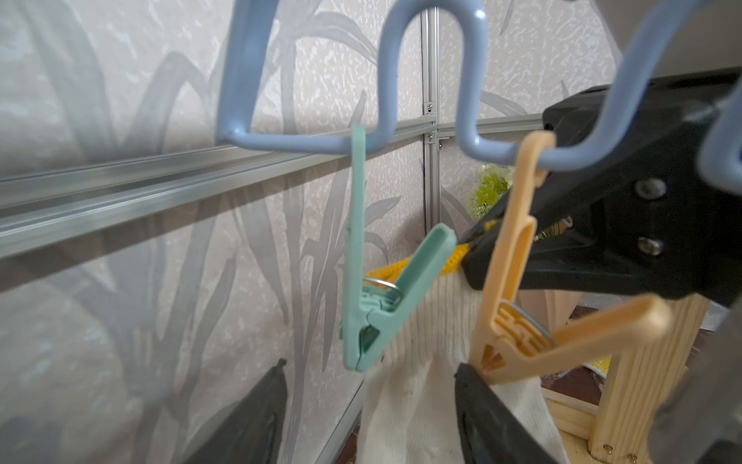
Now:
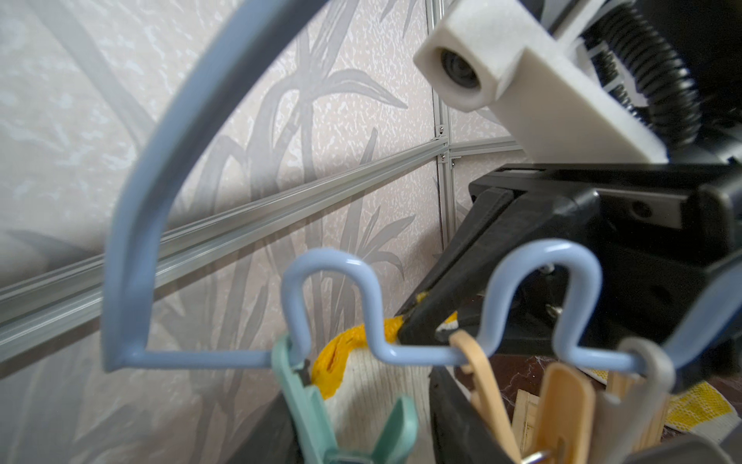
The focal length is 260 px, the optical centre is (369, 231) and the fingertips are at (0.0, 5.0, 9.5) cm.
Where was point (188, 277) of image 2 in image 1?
[125, 234]
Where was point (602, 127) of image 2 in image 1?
out of view
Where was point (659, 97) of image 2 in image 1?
out of view
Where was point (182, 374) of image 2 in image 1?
[112, 370]
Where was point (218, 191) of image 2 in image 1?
[168, 127]
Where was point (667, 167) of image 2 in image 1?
out of view
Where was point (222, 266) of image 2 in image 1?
[174, 228]
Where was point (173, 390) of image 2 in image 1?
[97, 393]
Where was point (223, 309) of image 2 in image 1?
[174, 285]
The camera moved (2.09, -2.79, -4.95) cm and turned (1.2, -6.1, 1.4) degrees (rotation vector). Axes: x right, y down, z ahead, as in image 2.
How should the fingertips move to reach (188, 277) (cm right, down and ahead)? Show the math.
Same point in image 1: (125, 234)
Lens distortion: small, but non-square pixels can throw off triangulation
Depth: about 24.1 cm
Right of the camera: about -16.9 cm
Down from the camera: about 4.0 cm
Offset = (right, down, depth) - fingertips = (-16.9, 4.0, 24.1) - (0.0, 5.0, 9.5) = (-16.9, -1.0, 14.6) cm
Between the fingers? no
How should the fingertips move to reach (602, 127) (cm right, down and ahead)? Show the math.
Same point in image 1: out of view, so can't triangulate
Depth: about 8.8 cm
Right of the camera: about 7.9 cm
Down from the camera: about -3.3 cm
Offset = (right, down, depth) - fingertips = (7.9, -3.3, 8.8) - (0.0, 5.0, 9.5) = (7.9, -8.3, -0.7) cm
Between the fingers? no
